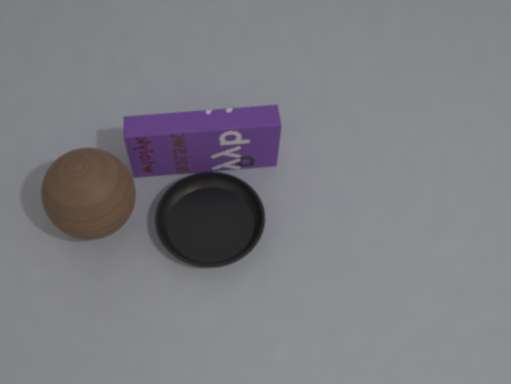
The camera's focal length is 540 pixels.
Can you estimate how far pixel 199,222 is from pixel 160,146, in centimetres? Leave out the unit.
4.1
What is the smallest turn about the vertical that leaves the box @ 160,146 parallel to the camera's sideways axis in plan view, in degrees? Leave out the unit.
7
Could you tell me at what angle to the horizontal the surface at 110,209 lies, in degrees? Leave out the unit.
65
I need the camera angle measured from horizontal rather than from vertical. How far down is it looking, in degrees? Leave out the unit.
56
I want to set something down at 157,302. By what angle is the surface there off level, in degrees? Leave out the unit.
0
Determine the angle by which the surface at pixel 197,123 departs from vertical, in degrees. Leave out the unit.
90
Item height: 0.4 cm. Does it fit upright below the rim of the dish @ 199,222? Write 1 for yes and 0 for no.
1
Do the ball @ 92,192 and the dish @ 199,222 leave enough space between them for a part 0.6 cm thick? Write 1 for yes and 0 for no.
1
